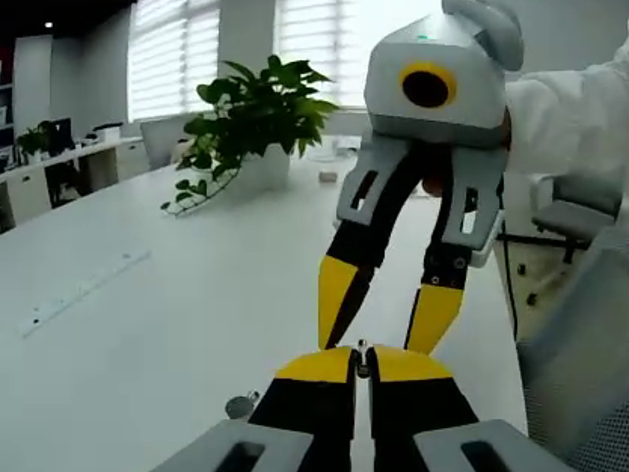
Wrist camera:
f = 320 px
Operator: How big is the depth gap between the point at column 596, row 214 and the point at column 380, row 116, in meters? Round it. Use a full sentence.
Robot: With the point at column 380, row 116 set to zero depth, the point at column 596, row 214 sits at 1.1 m.
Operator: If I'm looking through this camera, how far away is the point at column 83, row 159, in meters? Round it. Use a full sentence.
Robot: In camera coordinates, the point at column 83, row 159 has a depth of 3.0 m.
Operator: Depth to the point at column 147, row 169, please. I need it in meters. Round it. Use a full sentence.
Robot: By my estimate, the point at column 147, row 169 is 3.0 m from the camera.
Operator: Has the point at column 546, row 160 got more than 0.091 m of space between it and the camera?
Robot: yes
